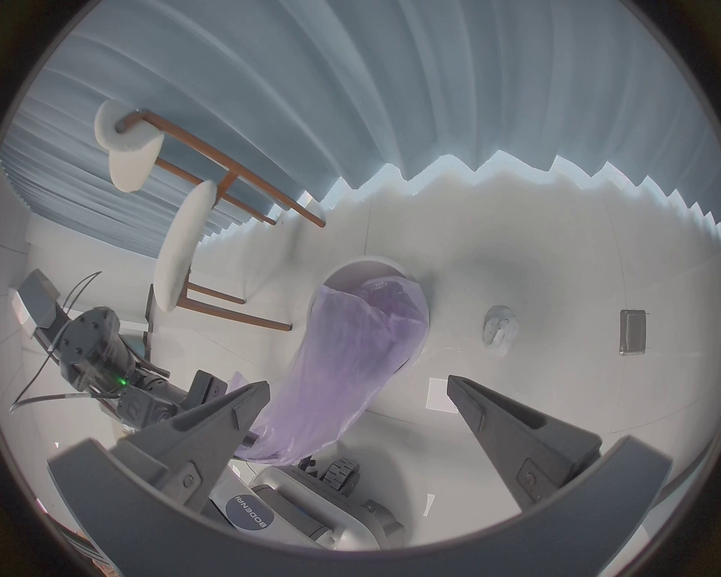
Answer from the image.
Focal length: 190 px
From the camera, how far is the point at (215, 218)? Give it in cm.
97.4
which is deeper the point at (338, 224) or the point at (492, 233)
point at (338, 224)
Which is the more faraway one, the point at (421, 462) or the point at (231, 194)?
point at (231, 194)
